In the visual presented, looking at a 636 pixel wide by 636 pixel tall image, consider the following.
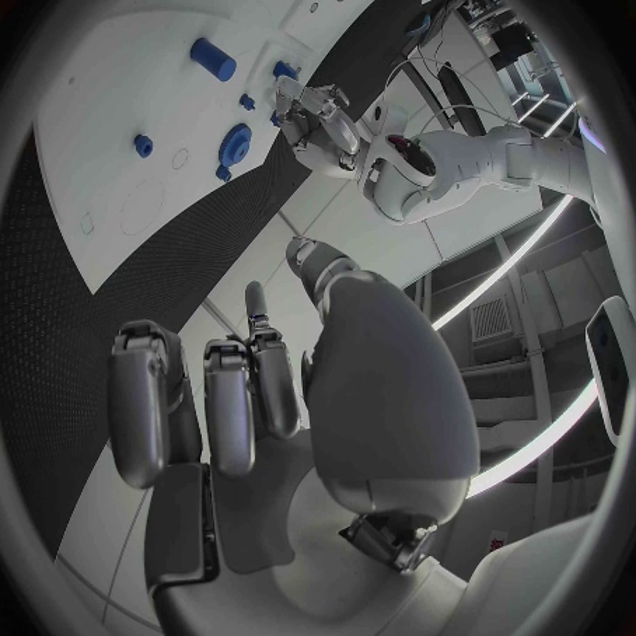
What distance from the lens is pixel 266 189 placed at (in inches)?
23.54

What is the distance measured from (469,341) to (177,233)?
307.8 cm

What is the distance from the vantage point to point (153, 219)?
0.18 metres

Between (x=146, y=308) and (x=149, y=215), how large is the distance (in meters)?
0.22

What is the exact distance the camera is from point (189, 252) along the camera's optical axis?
1.220ft

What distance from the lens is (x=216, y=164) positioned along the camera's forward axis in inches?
9.16

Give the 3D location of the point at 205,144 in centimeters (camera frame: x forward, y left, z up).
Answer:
(18.0, 14.4, 18.3)

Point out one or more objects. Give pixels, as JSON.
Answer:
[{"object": "palm", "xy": [255, 505]}]

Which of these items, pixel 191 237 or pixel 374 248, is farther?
pixel 374 248

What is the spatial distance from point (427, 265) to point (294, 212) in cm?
117.9

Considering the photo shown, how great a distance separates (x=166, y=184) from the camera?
0.16 meters

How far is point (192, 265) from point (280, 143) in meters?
0.35

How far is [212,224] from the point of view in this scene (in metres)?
0.39

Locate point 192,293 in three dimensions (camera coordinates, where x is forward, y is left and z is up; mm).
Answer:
(600, 460, 75)

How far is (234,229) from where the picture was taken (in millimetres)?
584

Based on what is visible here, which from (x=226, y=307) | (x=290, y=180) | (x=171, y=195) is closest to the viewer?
(x=171, y=195)

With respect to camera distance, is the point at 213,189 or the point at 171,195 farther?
the point at 213,189

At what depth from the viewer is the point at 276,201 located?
2.884 ft
